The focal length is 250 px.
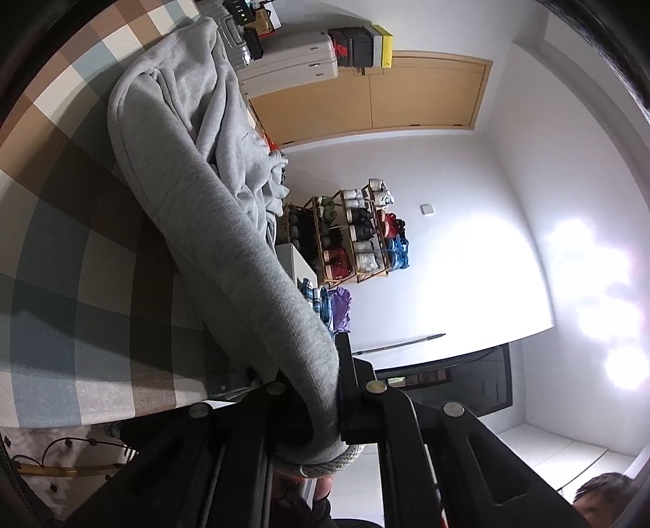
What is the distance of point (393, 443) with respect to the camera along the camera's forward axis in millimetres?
55

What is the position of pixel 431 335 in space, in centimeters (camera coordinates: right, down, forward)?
(66.5, 36.5, 140.4)

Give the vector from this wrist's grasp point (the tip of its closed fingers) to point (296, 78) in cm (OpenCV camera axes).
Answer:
(-13.4, -104.7, 85.8)

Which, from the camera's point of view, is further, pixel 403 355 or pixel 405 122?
pixel 405 122

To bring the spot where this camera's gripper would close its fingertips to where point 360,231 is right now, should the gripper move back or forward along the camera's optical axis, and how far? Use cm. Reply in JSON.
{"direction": "forward", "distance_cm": 131.4}

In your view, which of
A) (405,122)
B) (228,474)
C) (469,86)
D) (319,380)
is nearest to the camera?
(228,474)

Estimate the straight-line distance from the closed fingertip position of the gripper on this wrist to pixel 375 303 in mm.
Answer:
1430

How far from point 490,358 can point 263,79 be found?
270.2cm

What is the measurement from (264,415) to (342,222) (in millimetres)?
1517

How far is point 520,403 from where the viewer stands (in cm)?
151.1

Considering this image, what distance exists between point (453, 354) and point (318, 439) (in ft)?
5.172

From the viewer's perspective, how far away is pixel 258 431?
6.1 centimetres

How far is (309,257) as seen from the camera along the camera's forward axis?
1569 millimetres

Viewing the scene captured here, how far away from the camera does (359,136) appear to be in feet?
6.260

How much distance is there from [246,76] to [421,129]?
1598 millimetres

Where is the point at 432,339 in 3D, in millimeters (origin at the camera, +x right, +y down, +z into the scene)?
(672, 393, 1396)

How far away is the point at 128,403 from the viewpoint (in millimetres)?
118

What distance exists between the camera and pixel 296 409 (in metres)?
0.079

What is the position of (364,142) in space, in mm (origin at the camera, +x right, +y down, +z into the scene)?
(353, -1125, 1883)

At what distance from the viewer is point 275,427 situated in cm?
7.1

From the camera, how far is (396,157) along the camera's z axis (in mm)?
1802

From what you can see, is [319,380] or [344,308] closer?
[319,380]

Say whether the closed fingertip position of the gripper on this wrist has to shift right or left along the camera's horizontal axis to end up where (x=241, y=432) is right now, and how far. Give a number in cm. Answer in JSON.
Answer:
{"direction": "left", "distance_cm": 2.4}

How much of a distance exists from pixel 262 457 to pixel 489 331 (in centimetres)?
172.3

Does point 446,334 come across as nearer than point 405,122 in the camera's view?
Yes

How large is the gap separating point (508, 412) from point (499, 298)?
116.9 cm

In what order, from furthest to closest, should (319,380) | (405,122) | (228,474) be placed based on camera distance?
(405,122) > (319,380) > (228,474)
